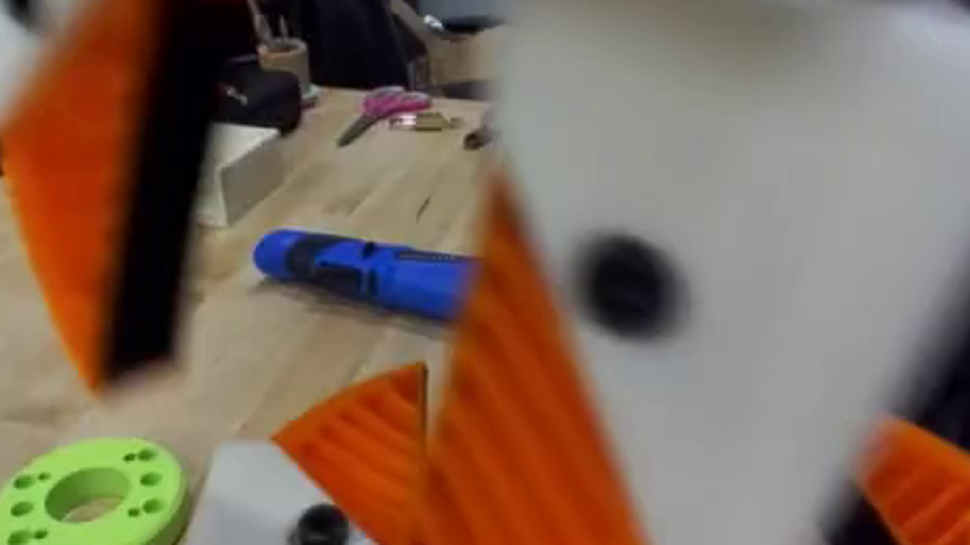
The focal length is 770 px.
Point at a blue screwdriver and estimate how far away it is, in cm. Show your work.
Location: (372, 275)
Opposite edges: (357, 301), (366, 240)
Apparent size = sqrt((366 - 357)^2 + (301 - 240)^2) = 62 px
True size: about 4.3 cm
Distance = focal length * true size / apparent size = 770 * 4.3 / 62 = 53.4 cm
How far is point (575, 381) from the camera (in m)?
0.092
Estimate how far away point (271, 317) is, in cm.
53.6
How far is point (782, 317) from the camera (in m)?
0.071
